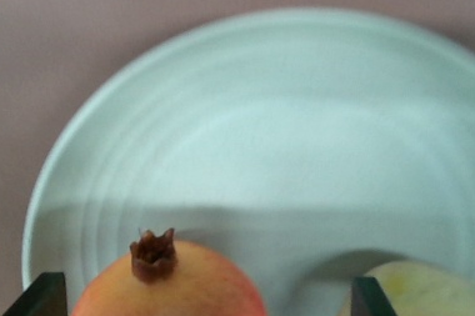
what's the in-plane offset to the mint green plate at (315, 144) from the tool tip's line
In centimetres, please. Answer: Jog 4.1 centimeters to the right and 3.9 centimeters up.
How much does the wrist need to advance for the fingertips to be even with the mint green plate? In centimetres, please. Answer: Looks like 5.0 centimeters.
